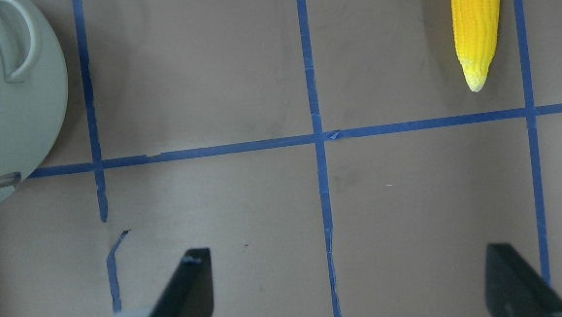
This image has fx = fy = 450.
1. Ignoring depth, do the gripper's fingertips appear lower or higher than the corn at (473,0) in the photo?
lower
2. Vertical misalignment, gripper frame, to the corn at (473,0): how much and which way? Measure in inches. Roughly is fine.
5 up
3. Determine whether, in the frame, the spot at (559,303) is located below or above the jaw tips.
below
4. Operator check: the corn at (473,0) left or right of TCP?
right
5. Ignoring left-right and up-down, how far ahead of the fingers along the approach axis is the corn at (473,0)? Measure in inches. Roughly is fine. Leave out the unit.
12
